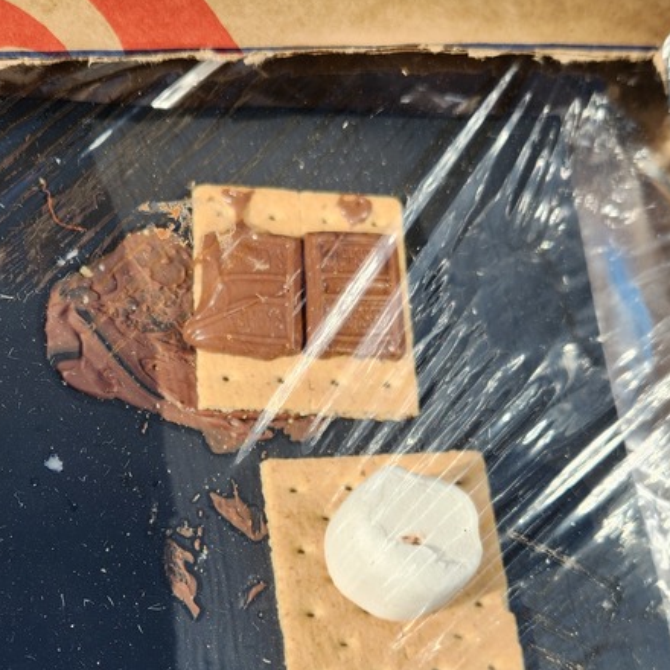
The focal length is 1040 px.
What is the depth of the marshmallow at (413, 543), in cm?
25.2
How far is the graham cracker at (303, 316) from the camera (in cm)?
28.5
